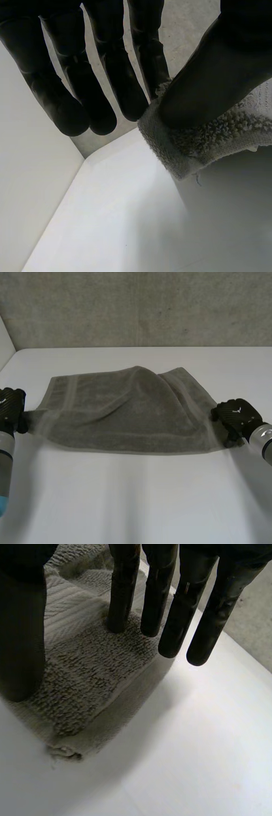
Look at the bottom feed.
[request] Give the depth of the spot at pixel column 231, row 632 relative to the camera.
[reply] The spot at pixel column 231, row 632 sits about 56.5 cm away.
[request] Depth to the spot at pixel column 249, row 618, please.
[reply] Maybe 53.7 cm.
[request] Estimate how far from the lens the spot at pixel column 270, row 685 is.
[reply] The depth is 46.4 cm.
[request] Work out how far the spot at pixel column 267, row 611 is from the camera's viewpoint.
[reply] Roughly 51.6 cm from the viewpoint.
[request] Tell me the distance from the viewpoint to the spot at pixel column 268, row 649.
[reply] Its depth is about 53.1 cm.
[request] How far away from the viewer does the spot at pixel column 261, row 632 sit?
[reply] Looks like 53.1 cm.
